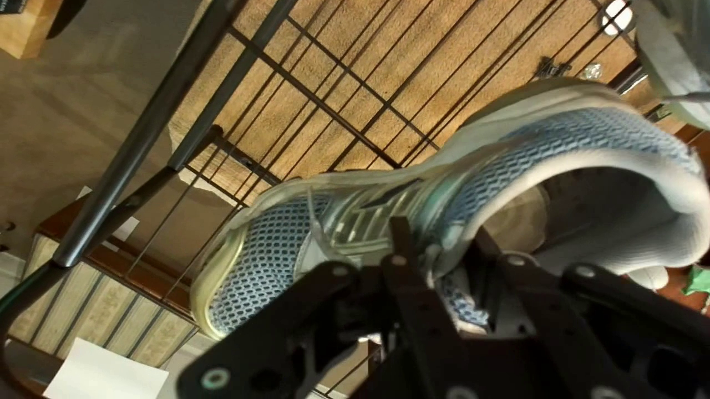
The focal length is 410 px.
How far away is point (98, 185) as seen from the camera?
0.252 meters

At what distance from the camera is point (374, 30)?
496 millimetres

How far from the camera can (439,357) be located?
78 mm

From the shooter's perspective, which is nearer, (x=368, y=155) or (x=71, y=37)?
(x=368, y=155)

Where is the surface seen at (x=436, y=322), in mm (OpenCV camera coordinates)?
(18, 27, 91)

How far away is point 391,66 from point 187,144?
0.261 m

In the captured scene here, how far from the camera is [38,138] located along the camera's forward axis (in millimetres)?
1285

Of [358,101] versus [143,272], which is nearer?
[358,101]

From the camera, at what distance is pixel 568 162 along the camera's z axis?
13.7 cm

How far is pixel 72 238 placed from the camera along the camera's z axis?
265 millimetres

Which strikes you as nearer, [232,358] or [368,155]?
[232,358]

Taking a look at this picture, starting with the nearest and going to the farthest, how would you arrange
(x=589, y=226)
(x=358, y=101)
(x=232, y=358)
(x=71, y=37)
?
(x=232, y=358) < (x=589, y=226) < (x=358, y=101) < (x=71, y=37)

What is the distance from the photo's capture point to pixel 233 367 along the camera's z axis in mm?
84

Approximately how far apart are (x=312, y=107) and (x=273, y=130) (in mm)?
62

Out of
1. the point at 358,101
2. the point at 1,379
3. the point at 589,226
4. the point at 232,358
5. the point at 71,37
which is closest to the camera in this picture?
the point at 232,358

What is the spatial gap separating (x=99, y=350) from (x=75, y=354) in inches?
2.28

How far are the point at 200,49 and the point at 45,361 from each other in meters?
1.384

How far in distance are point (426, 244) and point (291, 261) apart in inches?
2.40

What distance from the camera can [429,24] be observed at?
1.614ft

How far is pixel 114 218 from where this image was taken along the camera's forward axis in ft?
1.071

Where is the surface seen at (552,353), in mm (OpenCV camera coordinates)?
(38, 30, 80)

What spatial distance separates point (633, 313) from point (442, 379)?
6.3 cm

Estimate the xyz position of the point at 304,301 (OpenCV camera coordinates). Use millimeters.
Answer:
(-14, 26, 106)
